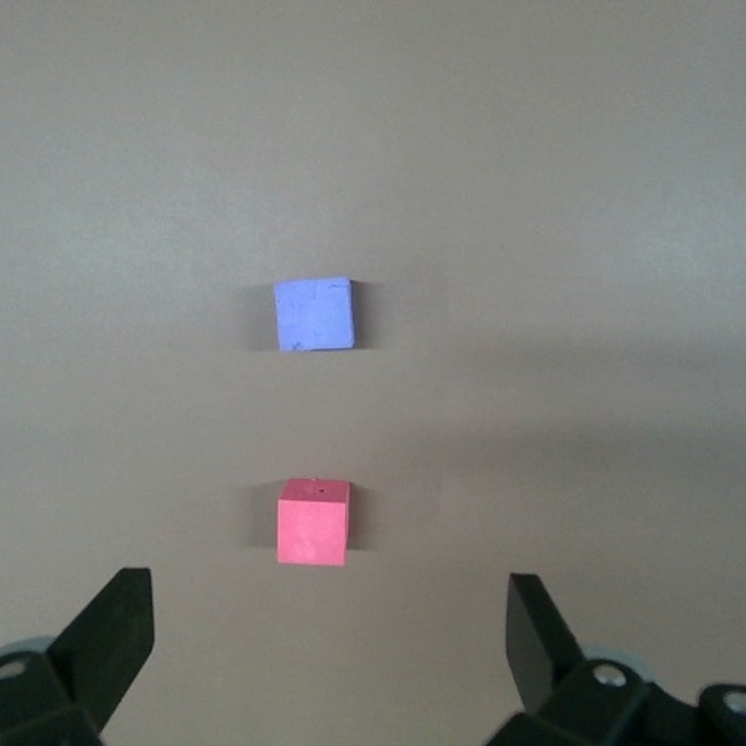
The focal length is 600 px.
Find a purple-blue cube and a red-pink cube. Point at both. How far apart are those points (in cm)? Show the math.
Purple-blue cube: pixel (314, 314), depth ~ 50.3 cm
Red-pink cube: pixel (314, 522), depth ~ 53.2 cm
Difference across the image ~ 18.1 cm
Depth difference = 53.2 - 50.3 = 2.9 cm
Total distance = sqrt(difference across the image**2 + depth difference**2) = sqrt(18.1**2 + 2.9**2) = 18.3 cm
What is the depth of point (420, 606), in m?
0.603
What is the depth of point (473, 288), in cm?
55.5
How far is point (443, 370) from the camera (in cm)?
56.7
